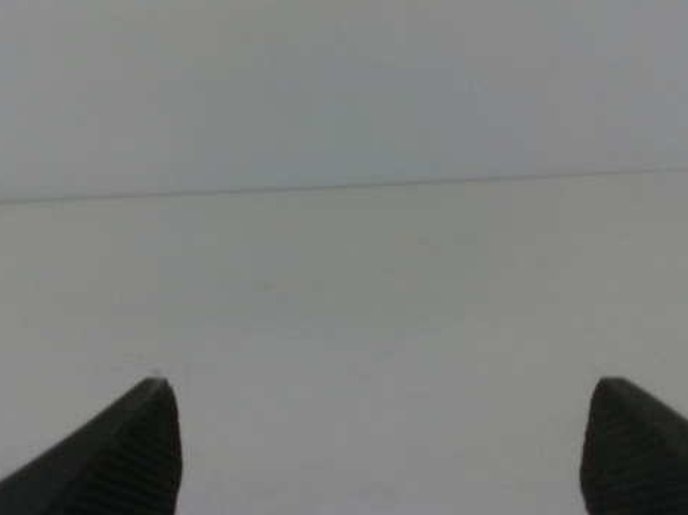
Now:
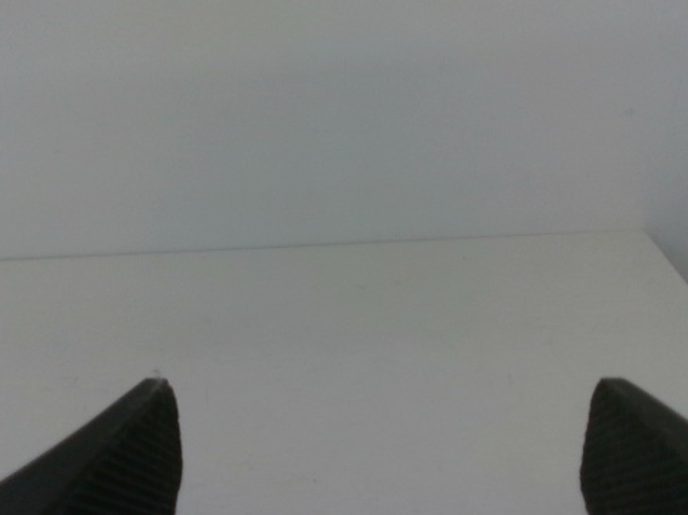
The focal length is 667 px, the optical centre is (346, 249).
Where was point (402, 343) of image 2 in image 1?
[473, 317]
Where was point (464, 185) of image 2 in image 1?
[539, 128]
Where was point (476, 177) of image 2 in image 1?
[552, 120]
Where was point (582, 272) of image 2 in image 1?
[668, 228]
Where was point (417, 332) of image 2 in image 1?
[488, 304]
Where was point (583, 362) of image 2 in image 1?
[671, 344]
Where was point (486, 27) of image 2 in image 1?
out of view
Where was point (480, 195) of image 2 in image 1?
[556, 138]
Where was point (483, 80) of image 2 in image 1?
[567, 13]
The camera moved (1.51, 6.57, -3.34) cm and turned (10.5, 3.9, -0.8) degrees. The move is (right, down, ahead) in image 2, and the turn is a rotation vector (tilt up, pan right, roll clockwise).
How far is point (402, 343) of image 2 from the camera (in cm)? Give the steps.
In image 1: (473, 317)
Lens distortion: small
Corrected for the turn = (473, 317) rotated by (-10.5, -3.9, 0.8) degrees = (428, 444)
Parallax in y = 444 − 343 = 101 px
Pixels from centre = 444 − 249 = 195 px
Depth = (focal length × move down − pixels from centre × move ahead) ÷ parallax = (667 × 6.57 − 195 × (-3.34)) ÷ 101 = (4382.19 − (-651.3)) ÷ 101 = 5033.49 ÷ 101 = 49.8 cm
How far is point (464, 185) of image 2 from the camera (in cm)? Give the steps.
In image 1: (539, 128)
Lens distortion: small
Corrected for the turn = (539, 128) rotated by (-10.5, -3.9, 0.8) degrees = (489, 255)
Parallax in y = 255 − 185 = 70 px
Pixels from centre = 255 − 249 = 6 px
Depth = (focal length × move down − pixels from centre × move ahead) ÷ parallax = (667 × 6.57 − 6 × (-3.34)) ÷ 70 = (4382.19 − (-20.04)) ÷ 70 = 4402.23 ÷ 70 = 62.9 cm
